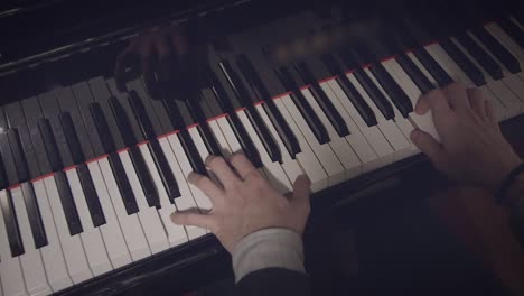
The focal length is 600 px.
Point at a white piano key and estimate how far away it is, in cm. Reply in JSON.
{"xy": [53, 242], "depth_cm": 71.3}
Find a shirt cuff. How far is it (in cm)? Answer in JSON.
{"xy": [268, 251], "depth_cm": 68.8}
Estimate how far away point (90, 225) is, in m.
0.722
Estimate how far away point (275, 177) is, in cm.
75.2
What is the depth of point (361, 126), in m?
0.785
